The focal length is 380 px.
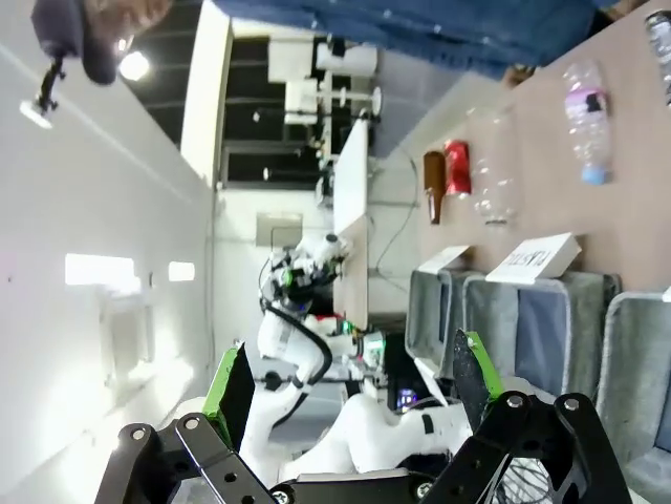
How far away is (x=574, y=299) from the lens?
0.38 meters

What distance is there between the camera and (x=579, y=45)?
43.8cm

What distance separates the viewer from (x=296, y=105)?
183.62 inches

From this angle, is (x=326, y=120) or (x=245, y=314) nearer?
(x=326, y=120)

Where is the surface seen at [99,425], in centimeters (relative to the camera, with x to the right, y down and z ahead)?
(-181.6, 125.1, 226.3)

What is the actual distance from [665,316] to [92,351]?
308.0 cm

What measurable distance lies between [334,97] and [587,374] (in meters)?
4.70

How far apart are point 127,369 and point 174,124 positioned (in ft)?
10.94

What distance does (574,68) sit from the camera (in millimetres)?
453

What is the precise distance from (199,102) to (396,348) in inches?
167.13

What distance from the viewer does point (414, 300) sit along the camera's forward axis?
993 millimetres

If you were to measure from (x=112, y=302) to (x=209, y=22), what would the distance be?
159.79 inches

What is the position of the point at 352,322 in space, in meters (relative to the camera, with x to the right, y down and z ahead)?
(0.075, 0.389, 2.305)

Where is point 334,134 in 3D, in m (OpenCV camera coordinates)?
(-0.071, -1.593, 4.717)

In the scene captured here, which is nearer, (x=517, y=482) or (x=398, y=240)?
(x=517, y=482)

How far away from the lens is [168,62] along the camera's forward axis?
4.47 m

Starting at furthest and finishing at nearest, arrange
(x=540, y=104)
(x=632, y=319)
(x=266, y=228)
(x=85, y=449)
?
1. (x=266, y=228)
2. (x=85, y=449)
3. (x=540, y=104)
4. (x=632, y=319)

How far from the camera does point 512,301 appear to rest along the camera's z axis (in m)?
0.63

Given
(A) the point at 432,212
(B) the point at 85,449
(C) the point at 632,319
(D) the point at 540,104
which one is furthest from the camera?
(B) the point at 85,449

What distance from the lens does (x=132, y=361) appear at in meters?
2.97

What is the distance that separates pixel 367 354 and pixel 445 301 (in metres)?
1.36

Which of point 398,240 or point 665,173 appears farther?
point 398,240

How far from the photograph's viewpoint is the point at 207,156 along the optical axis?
4777 millimetres
